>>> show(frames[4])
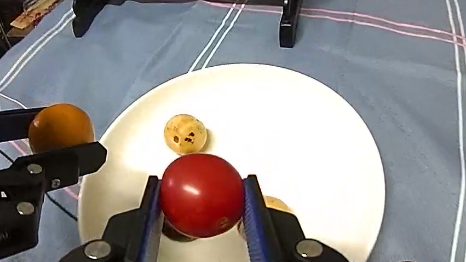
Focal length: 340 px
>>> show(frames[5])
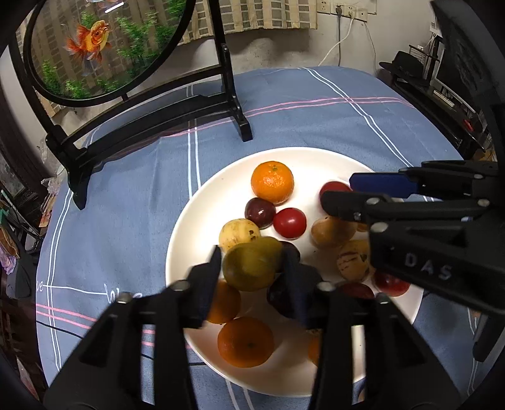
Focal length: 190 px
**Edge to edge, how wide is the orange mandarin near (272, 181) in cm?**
4.5 cm

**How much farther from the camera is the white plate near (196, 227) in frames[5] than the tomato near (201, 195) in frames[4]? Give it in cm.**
8.6 cm

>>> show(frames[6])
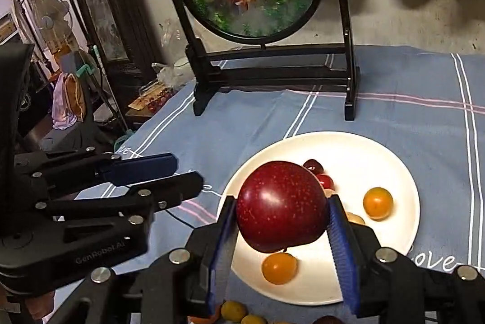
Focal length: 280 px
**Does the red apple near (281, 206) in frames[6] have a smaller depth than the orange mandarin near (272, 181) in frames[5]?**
yes

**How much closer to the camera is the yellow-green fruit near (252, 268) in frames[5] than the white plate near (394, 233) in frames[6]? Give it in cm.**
16.0 cm

